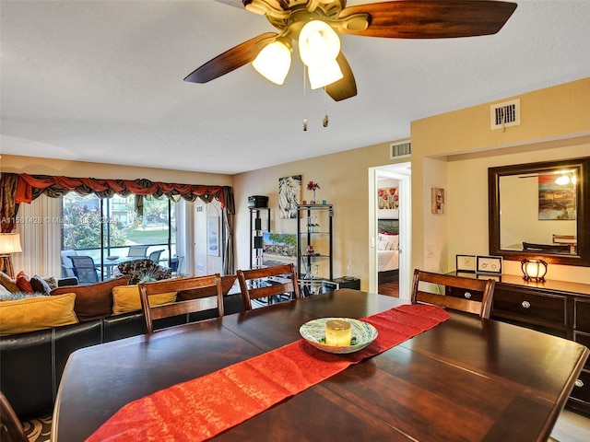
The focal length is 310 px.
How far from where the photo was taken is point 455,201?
3258mm

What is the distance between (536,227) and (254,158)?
377 cm

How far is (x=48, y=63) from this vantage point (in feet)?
6.38

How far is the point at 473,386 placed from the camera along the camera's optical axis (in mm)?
987

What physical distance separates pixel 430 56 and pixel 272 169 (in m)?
4.09

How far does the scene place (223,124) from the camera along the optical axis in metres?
3.22

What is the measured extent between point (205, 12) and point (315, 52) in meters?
0.73

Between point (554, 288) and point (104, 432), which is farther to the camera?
point (554, 288)

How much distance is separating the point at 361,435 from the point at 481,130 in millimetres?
2662

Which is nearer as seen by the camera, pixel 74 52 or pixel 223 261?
pixel 74 52

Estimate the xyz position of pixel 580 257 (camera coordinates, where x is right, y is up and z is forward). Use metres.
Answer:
(2.27, -0.29, 2.46)

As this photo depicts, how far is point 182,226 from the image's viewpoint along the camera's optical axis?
7.46m

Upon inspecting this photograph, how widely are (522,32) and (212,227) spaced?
6396 mm

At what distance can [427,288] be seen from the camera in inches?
120

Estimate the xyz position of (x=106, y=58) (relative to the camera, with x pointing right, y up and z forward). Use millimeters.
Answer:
(-1167, 1007, 1916)

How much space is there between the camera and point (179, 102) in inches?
103

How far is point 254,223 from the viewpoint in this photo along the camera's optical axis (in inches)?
243

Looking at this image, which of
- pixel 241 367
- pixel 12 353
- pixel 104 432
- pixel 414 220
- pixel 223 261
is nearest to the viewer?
pixel 104 432

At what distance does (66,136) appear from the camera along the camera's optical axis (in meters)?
3.58

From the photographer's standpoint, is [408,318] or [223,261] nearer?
[408,318]

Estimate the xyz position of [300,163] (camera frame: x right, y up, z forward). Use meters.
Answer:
(0.10, 0.97, 5.21)

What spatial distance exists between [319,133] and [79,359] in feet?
10.1

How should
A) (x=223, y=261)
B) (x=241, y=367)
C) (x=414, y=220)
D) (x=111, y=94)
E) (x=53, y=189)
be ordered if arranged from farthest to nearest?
1. (x=223, y=261)
2. (x=53, y=189)
3. (x=414, y=220)
4. (x=111, y=94)
5. (x=241, y=367)
